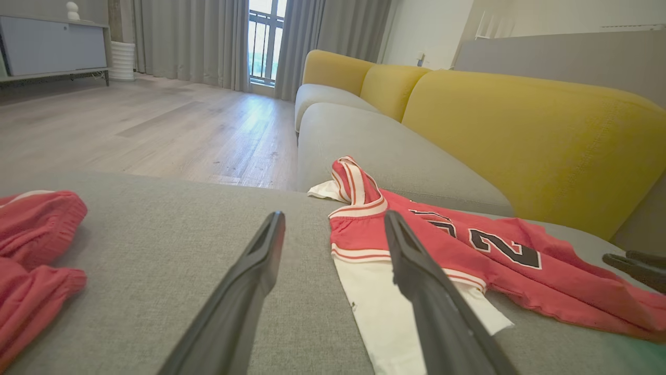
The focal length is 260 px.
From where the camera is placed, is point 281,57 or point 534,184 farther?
point 281,57

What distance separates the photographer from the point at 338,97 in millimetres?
1849

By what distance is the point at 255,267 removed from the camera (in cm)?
7.4

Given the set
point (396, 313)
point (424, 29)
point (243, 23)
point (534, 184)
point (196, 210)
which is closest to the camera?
point (396, 313)

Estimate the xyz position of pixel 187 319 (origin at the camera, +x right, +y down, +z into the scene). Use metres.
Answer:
(-0.103, 0.085, 0.176)

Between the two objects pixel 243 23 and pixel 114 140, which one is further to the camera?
pixel 243 23

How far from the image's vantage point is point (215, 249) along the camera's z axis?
0.791 ft

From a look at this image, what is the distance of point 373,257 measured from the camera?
10.18 inches

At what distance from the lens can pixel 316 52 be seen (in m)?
2.505

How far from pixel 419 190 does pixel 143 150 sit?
1305mm

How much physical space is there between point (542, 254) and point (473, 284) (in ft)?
0.441

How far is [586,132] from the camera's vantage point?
58.8 cm

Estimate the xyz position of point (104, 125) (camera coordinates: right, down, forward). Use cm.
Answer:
(-129.2, -41.7, 138.8)

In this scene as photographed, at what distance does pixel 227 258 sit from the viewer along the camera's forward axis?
0.233 metres

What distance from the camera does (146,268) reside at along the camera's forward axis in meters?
0.208

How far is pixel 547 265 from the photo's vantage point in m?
0.287

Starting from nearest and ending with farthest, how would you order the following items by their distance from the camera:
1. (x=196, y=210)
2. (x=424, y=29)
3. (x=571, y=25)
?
(x=196, y=210), (x=571, y=25), (x=424, y=29)

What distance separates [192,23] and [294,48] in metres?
1.198

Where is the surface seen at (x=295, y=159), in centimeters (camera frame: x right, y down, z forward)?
(-23.0, -24.2, 155.4)

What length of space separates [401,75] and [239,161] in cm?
118.0

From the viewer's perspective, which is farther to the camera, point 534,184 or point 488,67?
point 488,67

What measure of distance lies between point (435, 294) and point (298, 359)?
0.139m

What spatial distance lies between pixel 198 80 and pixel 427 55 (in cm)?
273.6
